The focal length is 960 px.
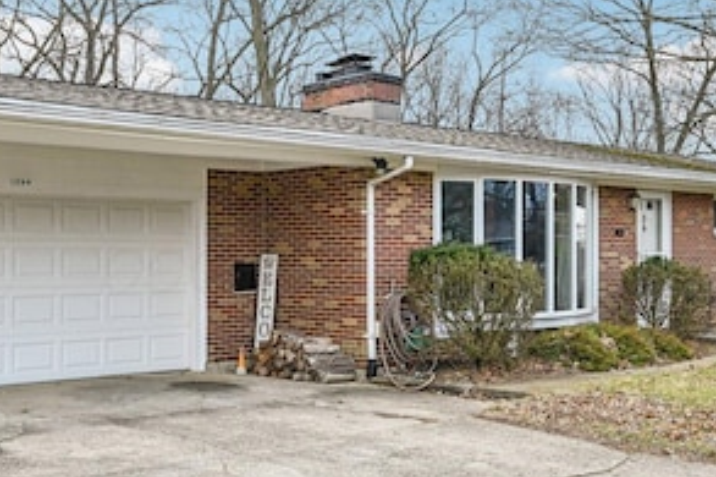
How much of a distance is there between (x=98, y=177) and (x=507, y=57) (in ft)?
64.5

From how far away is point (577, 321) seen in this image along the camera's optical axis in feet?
42.9

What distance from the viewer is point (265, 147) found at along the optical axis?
9.55 metres

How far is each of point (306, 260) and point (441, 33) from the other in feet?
55.8

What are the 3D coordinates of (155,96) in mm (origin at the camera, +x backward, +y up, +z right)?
(-11327, 1688, -2426)

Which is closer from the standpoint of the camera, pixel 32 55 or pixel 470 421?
pixel 470 421

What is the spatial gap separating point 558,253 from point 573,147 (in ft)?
12.5

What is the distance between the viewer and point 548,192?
12770mm

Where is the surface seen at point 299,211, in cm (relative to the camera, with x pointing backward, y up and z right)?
(-1152, 32, -72)

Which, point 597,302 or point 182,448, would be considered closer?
point 182,448

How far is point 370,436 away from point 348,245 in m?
3.80

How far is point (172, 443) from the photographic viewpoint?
6.92 metres

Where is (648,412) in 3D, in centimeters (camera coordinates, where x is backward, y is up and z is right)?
(-847, -149, 246)

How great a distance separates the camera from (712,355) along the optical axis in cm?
1308

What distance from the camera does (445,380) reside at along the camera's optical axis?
33.9ft

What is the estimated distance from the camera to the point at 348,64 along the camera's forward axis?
1527 centimetres

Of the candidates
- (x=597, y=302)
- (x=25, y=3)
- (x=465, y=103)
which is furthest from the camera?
(x=465, y=103)

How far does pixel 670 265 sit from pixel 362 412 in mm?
7113

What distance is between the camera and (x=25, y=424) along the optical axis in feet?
24.8

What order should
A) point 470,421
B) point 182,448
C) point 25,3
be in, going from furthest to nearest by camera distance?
point 25,3
point 470,421
point 182,448

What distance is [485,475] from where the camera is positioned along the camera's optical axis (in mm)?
6228

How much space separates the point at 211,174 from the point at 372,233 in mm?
2113

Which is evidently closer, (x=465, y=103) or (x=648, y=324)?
(x=648, y=324)
